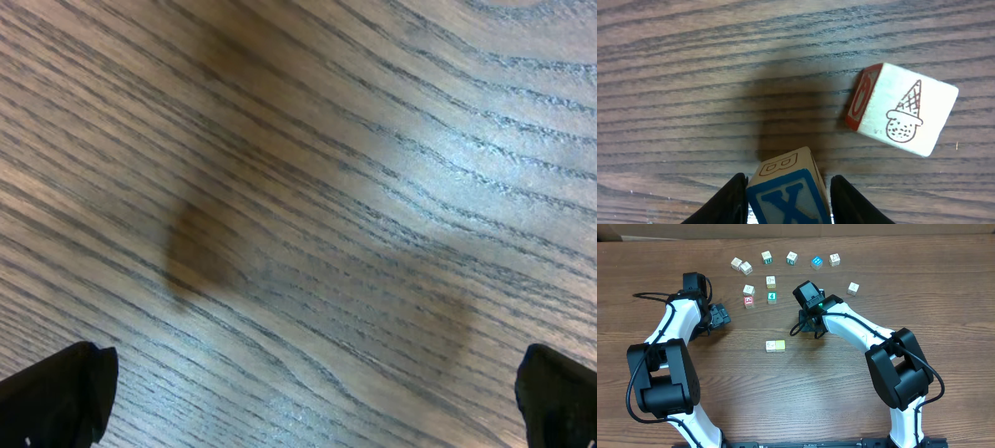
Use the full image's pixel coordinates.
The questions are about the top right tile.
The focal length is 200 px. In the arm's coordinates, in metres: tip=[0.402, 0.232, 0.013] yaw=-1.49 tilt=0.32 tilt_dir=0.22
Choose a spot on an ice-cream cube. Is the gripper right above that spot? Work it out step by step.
Ice-cream cube: at (905, 115)
Where the gripper would land: (793, 185)
Error right in the image ≈ 0.043 m
Error up in the image ≈ 0.035 m
Image right, in the arm's axes = (cos(yaw), sin(yaw)) = (cos(-1.49), sin(-1.49)) = (0.081, -0.997)
Image up, in the arm's axes = (-sin(yaw), cos(yaw)) = (0.997, 0.081)
Move = error right × image right + error up × image up = 0.043 × (0.081, -0.997) + 0.035 × (0.997, 0.081) = (0.038, -0.040) m
Target = tip + move = (0.402, 0.232) + (0.038, -0.040) = (0.440, 0.192) m
Length of the move = √(0.038² + (-0.040)²) = 0.055 m
Lined up (within 0.02 m)? 0.055 ≥ 0.02, so no
